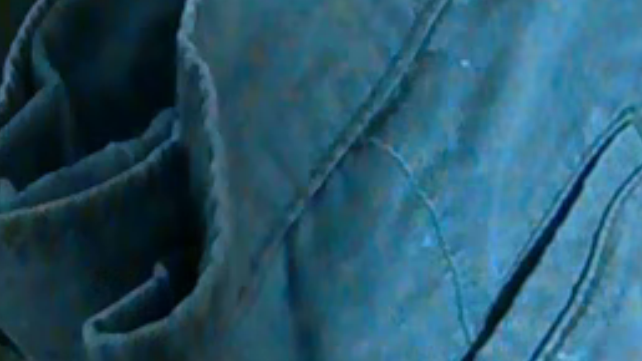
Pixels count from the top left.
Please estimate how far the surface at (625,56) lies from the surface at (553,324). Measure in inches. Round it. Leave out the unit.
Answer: 3
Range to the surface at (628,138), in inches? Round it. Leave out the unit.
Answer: 8
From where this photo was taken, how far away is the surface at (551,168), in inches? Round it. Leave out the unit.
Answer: 7
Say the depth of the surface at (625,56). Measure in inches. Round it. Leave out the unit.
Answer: 8
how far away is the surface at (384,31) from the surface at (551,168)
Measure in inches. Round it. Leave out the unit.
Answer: 2
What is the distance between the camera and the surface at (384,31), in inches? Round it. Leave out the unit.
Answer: 7
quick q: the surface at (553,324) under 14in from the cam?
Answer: Yes.
